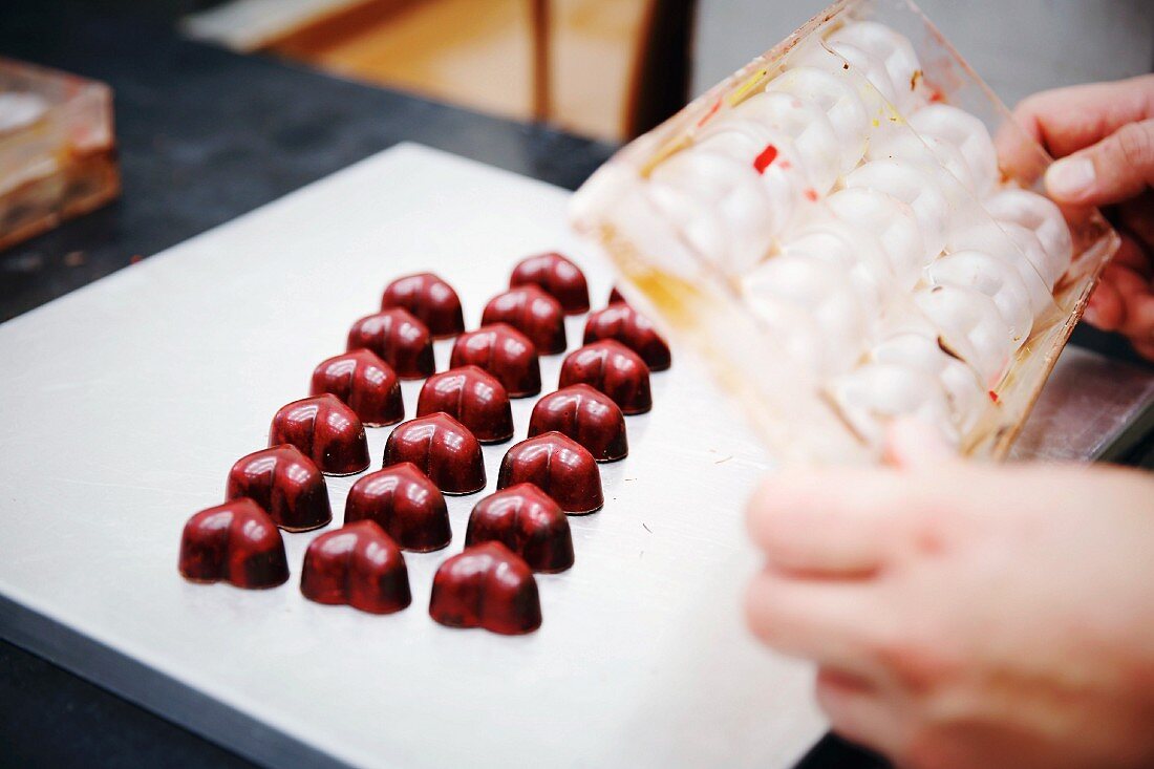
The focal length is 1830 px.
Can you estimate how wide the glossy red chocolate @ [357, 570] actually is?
0.029 m
